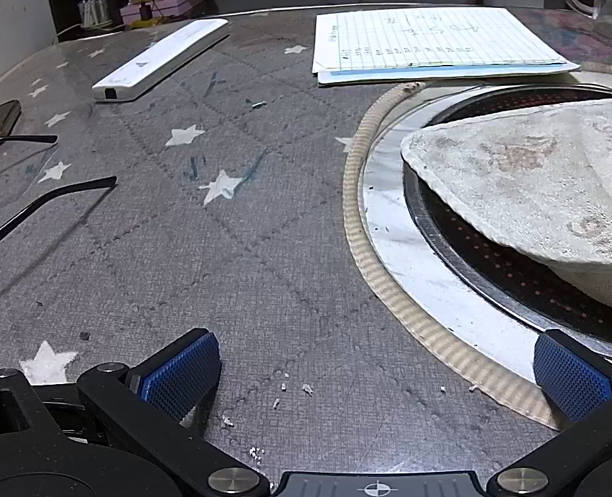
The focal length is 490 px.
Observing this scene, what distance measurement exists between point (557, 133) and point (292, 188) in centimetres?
14.6

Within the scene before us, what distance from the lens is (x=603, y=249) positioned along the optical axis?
0.558 ft

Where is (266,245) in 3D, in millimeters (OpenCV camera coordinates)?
(-16, -1, 199)

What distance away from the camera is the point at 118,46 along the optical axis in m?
0.481

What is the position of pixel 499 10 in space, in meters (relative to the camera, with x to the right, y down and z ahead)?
(0.184, -0.233, 0.411)

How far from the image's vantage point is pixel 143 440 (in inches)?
2.84

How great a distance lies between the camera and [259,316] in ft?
0.562

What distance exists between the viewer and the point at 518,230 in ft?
0.617

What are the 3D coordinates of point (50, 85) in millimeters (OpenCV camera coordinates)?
(-257, -153, 418)

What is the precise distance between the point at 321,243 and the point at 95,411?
12.7 cm

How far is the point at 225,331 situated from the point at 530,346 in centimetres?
10.3

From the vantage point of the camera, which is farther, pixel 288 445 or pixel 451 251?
pixel 451 251

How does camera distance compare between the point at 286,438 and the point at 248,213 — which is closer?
the point at 286,438

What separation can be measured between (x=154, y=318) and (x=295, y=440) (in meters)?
0.074

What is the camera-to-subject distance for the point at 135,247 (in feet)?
0.686

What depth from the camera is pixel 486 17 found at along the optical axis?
1.306 ft

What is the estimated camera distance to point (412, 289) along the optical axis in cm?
17.5

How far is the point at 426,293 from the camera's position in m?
0.172

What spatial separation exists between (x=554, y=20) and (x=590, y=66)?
0.128 meters

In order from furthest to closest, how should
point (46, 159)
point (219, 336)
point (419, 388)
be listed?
point (46, 159)
point (219, 336)
point (419, 388)

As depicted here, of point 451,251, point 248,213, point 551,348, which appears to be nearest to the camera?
point 551,348

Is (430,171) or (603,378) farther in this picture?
(430,171)

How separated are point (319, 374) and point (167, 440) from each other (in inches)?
3.21
